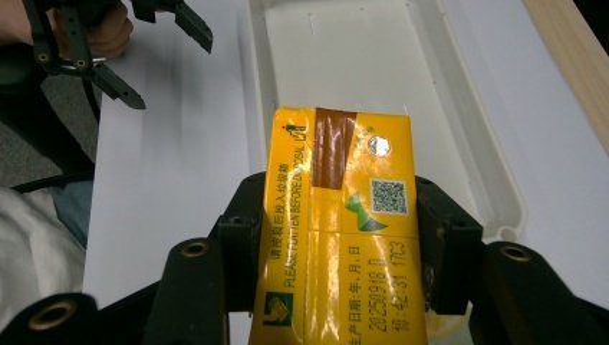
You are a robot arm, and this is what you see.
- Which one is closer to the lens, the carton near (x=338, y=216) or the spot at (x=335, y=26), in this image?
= carton near (x=338, y=216)
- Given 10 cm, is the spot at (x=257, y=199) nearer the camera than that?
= yes
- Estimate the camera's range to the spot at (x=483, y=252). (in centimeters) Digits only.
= 6.7
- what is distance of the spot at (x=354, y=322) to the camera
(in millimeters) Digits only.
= 67
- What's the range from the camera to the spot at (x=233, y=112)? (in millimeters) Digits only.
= 328
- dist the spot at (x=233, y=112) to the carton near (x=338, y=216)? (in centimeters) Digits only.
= 27.5
